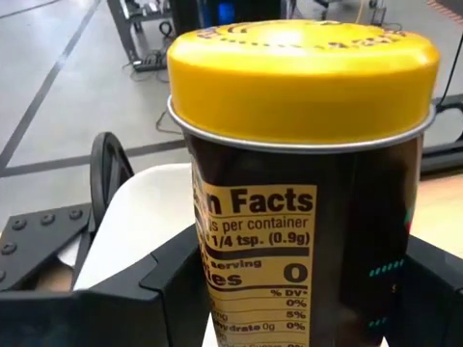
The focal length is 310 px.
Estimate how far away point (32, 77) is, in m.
2.310
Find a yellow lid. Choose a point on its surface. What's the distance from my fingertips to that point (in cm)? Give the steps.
Where the fingertips would meet: at (282, 231), depth ≈ 11.0 cm
Yellow lid: at (296, 82), depth ≈ 4.8 cm
Ahead = object depth - fingertip depth = 4.8 - 11.0 = -6.2 cm
Right of the fingertips ≈ -0.3 cm
Down from the fingertips ≈ -3.4 cm
Distance = √(ahead² + right² + down²) = √((-6.2)² + (-0.3)² + (-3.4)²) = 7.1 cm
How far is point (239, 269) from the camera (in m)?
0.068
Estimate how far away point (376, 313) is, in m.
0.074
